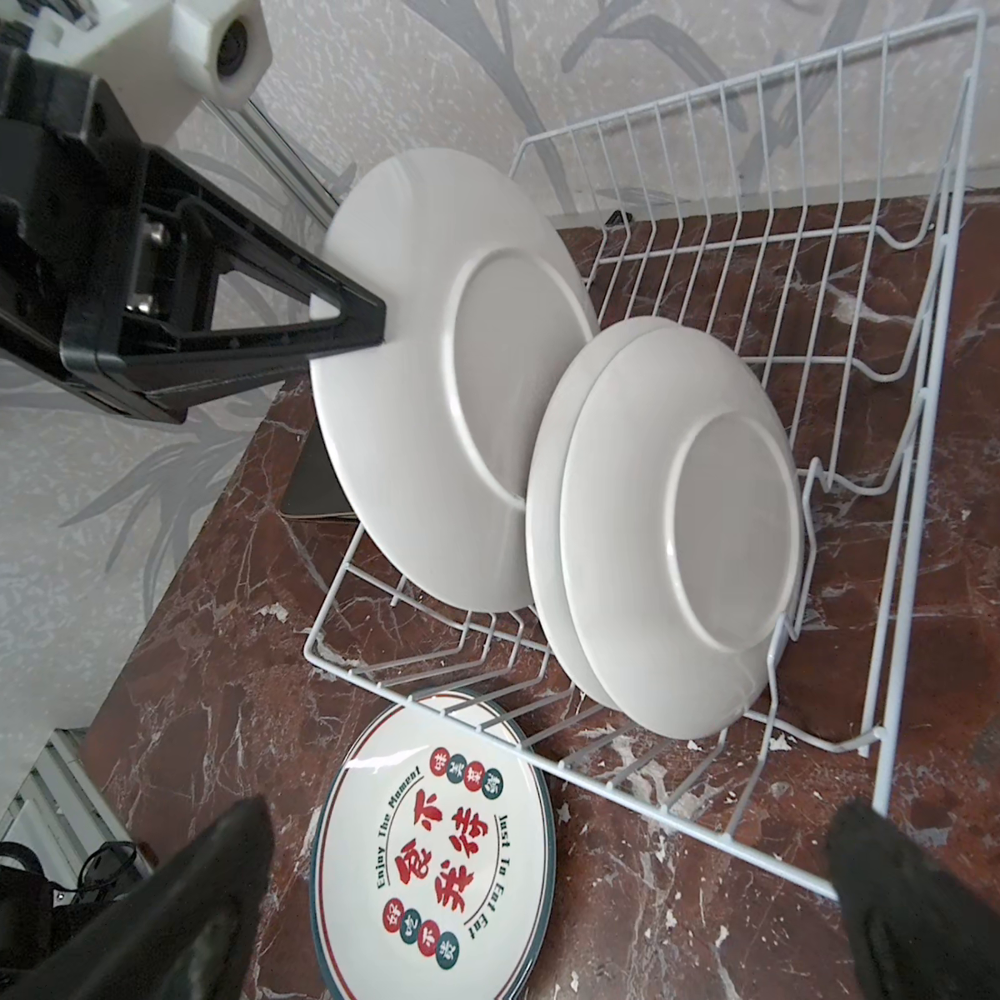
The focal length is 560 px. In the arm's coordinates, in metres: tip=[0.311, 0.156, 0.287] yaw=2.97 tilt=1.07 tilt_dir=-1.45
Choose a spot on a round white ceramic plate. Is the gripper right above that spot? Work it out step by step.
Round white ceramic plate: at (437, 835)
Spot straight below the gripper: (774, 842)
Gap right in the image ≈ -0.223 m
Gap up in the image ≈ 0.008 m
Image right, in the arm's axes = (cos(yaw), sin(yaw)) = (cos(2.97), sin(2.97)) = (-0.985, 0.171)
Image up, in the arm's axes = (-sin(yaw), cos(yaw)) = (-0.171, -0.985)
Move = gap right * image right + gap up * image up = -0.223 * (-0.985, 0.171) + 0.008 * (-0.171, -0.985) = (0.218, -0.046) m
New position = tip + move = (0.311, 0.156) + (0.218, -0.046) = (0.529, 0.110) m
Length of the move = sqrt(0.218^2 + (-0.046)^2) = 0.223 m
Lined up (within 0.02 m)? 0.223 >= 0.02, so no
